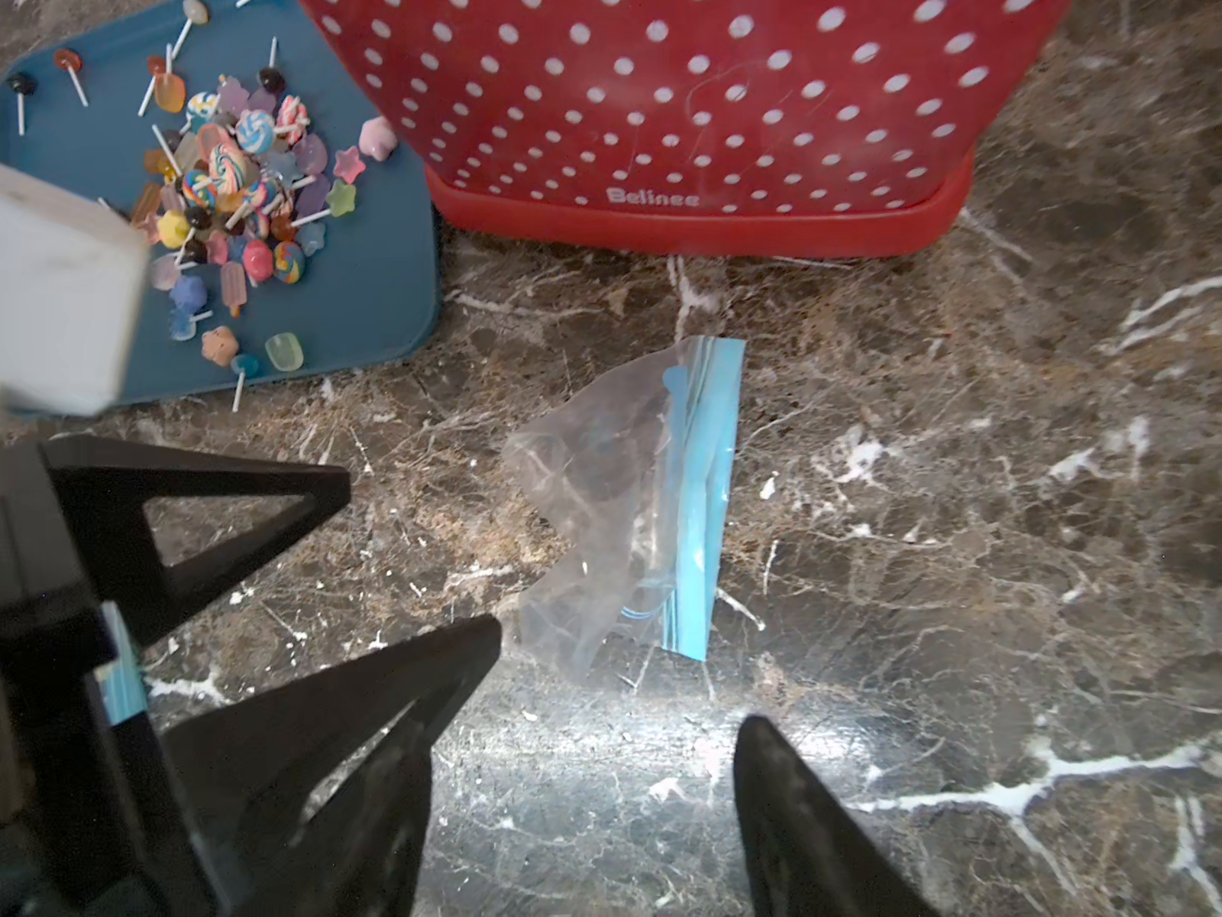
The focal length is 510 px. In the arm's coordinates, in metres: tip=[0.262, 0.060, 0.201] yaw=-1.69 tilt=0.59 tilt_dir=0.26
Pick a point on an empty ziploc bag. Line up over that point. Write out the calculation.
Empty ziploc bag: pixel (611, 508)
Spot straight below the gripper: (667, 583)
Error right in the image: about -0.032 m
Error up in the image: about 0.037 m
Image right, in the arm's axes = (cos(yaw), sin(yaw)) = (cos(-1.69), sin(-1.69)) = (-0.119, -0.993)
Image up, in the arm's axes = (-sin(yaw), cos(yaw)) = (0.993, -0.119)
Move = error right * image right + error up * image up = -0.032 * (-0.119, -0.993) + 0.037 * (0.993, -0.119) = (0.041, 0.027) m
New position = tip + move = (0.262, 0.060) + (0.041, 0.027) = (0.303, 0.087) m
Length of the move = sqrt(0.041^2 + 0.027^2) = 0.049 m
Lined up to begin with (within 0.02 m)? 0.049 >= 0.02, so no
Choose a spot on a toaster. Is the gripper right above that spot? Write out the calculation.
Toaster: pixel (684, 120)
Spot straight below the gripper: (667, 583)
Error right in the image: about 0.016 m
Error up in the image: about 0.170 m
Image right, in the arm's axes = (cos(yaw), sin(yaw)) = (cos(-1.69), sin(-1.69)) = (-0.119, -0.993)
Image up, in the arm's axes = (-sin(yaw), cos(yaw)) = (0.993, -0.119)
Move = error right * image right + error up * image up = 0.016 * (-0.119, -0.993) + 0.170 * (0.993, -0.119) = (0.167, -0.036) m
New position = tip + move = (0.262, 0.060) + (0.167, -0.036) = (0.429, 0.024) m
Length of the move = sqrt(0.167^2 + (-0.036)^2) = 0.171 m
Lined up (within 0.02 m)? 0.171 >= 0.02, so no
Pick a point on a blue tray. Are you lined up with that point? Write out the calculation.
Blue tray: pixel (366, 318)
Spot straight below the gripper: (667, 583)
Error right in the image: about -0.190 m
Error up in the image: about 0.149 m
Image right, in the arm's axes = (cos(yaw), sin(yaw)) = (cos(-1.69), sin(-1.69)) = (-0.119, -0.993)
Image up, in the arm's axes = (-sin(yaw), cos(yaw)) = (0.993, -0.119)
Move = error right * image right + error up * image up = -0.190 * (-0.119, -0.993) + 0.149 * (0.993, -0.119) = (0.171, 0.171) m
New position = tip + move = (0.262, 0.060) + (0.171, 0.171) = (0.433, 0.231) m
Length of the move = sqrt(0.171^2 + 0.171^2) = 0.242 m
Lined up (within 0.02 m)? 0.242 >= 0.02, so no
